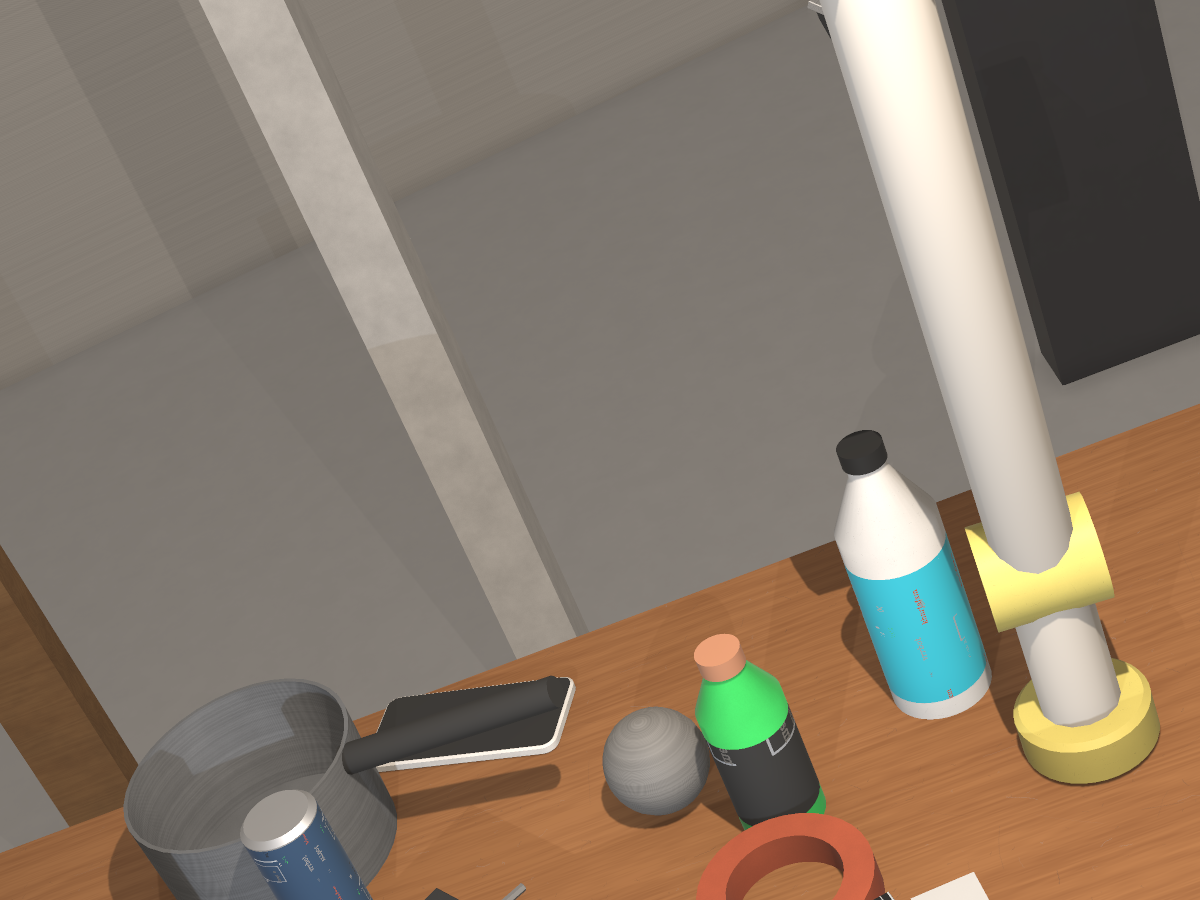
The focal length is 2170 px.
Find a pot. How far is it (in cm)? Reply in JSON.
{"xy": [282, 753], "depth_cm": 161.0}
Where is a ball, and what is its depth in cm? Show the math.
Location: (656, 761)
Opposite edges: (611, 731), (700, 790)
Size in pixels = sqrt((700 - 611)^2 + (790 - 731)^2) = 107 px
Real size ≈ 7.0 cm
Depth = focal length * real size / size in pixels = 2170 * 7.0 / 107 = 142.0 cm
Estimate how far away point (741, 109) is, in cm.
451.6
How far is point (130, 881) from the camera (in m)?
1.599
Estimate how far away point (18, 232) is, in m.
4.518
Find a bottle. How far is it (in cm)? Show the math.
Location: (753, 736)
Opposite edges: (709, 748), (791, 715)
Size in pixels = sqrt((791 - 709)^2 + (748 - 715)^2) = 88 px
Real size ≈ 5.6 cm
Depth = focal length * real size / size in pixels = 2170 * 5.6 / 88 = 138.1 cm
